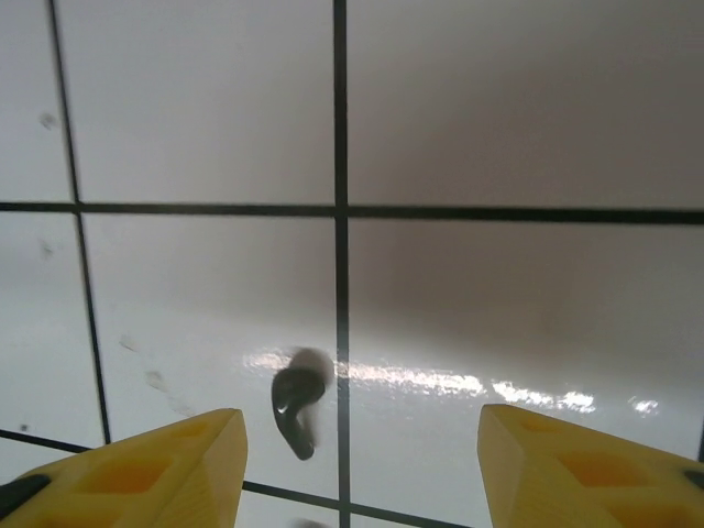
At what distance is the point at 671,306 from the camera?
0.355 feet

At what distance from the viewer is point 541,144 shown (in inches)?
4.31

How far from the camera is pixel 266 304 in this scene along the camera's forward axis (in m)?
0.141

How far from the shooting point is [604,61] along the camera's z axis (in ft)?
0.335

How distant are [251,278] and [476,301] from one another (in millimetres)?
70

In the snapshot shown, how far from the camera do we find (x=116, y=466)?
69 mm

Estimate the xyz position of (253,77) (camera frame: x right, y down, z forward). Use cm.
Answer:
(-2.9, -5.6, 12.7)

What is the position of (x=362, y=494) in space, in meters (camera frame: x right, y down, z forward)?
(0.004, 0.076, 0.145)

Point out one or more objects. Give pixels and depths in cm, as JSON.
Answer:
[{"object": "black earbud", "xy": [298, 406], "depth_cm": 13.7}]

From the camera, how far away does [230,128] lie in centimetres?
13.2

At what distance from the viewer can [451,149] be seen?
11.6cm

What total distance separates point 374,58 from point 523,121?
0.140 ft

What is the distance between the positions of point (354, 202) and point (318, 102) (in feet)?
0.099

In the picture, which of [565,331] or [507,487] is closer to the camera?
[507,487]

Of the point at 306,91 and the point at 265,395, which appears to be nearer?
the point at 306,91

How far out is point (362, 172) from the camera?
0.406ft

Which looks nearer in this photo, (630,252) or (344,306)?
(630,252)

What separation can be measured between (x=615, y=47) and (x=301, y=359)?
0.393 feet
